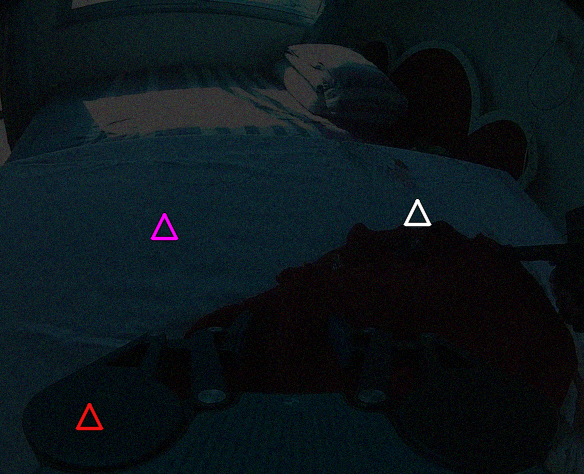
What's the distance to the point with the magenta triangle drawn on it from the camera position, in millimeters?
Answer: 196 mm
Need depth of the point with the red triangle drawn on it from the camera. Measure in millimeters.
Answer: 45 mm
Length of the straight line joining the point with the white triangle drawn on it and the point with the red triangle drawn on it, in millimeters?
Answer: 360 mm
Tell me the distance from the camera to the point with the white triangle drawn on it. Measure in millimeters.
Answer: 321 mm
